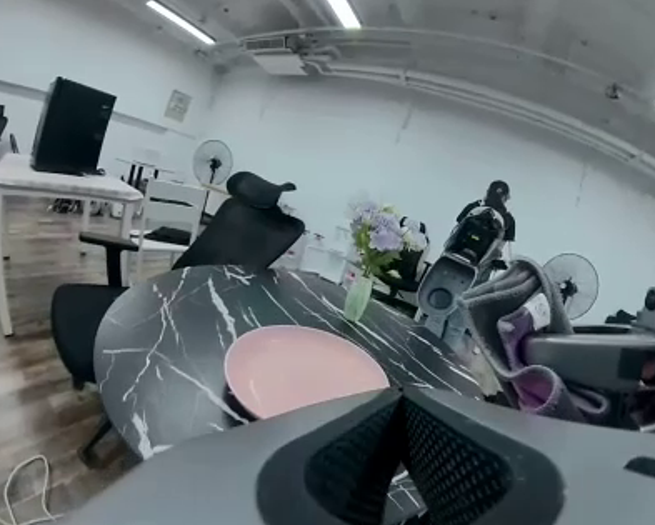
Comparing how far point (290, 199) and point (467, 110) are from the camera, the nearer is point (467, 110).
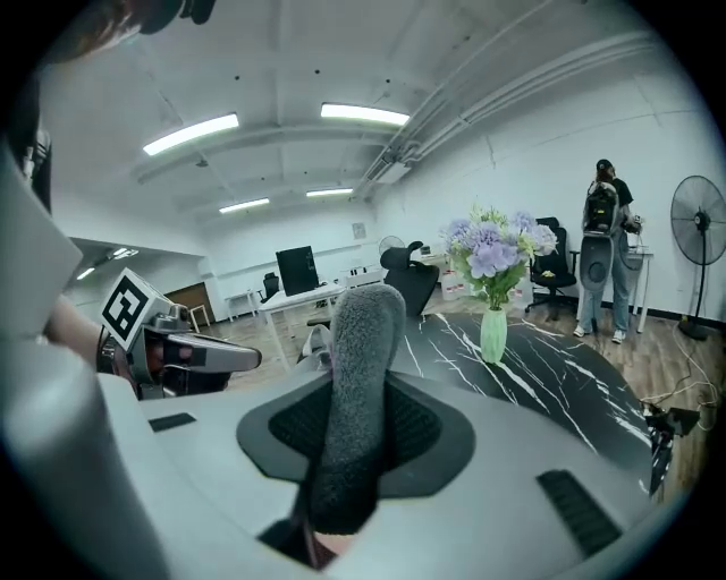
Comparing how far point (317, 156) and point (506, 212) are from the camera, the nearer is point (506, 212).
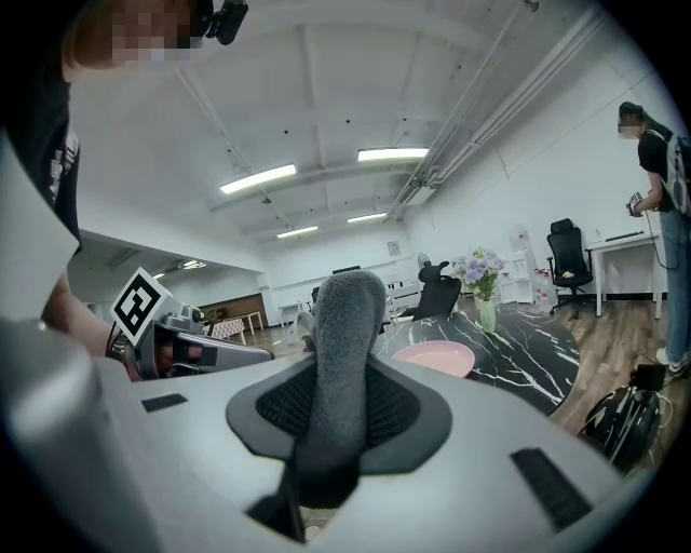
Comparing how far point (293, 194) and point (251, 254) are from the camera, the nearer is point (293, 194).
